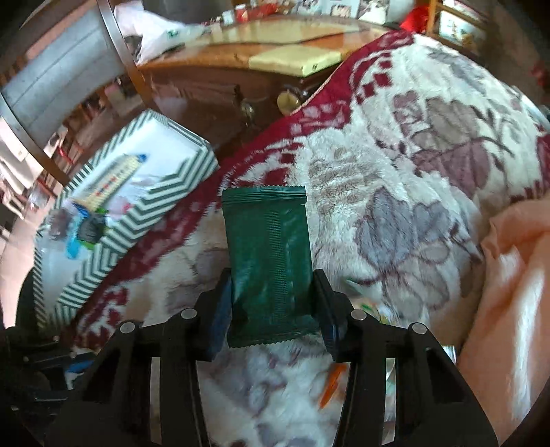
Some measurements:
the camera and the striped box at (137,220) more than 300 millimetres apart? (Y/N) N
More than 200 millimetres between the camera and the green packet at (270,261)? (Y/N) N
what is distance of the blanket at (395,179) to the camera
Give it in millimetres. 195 millimetres from the camera.
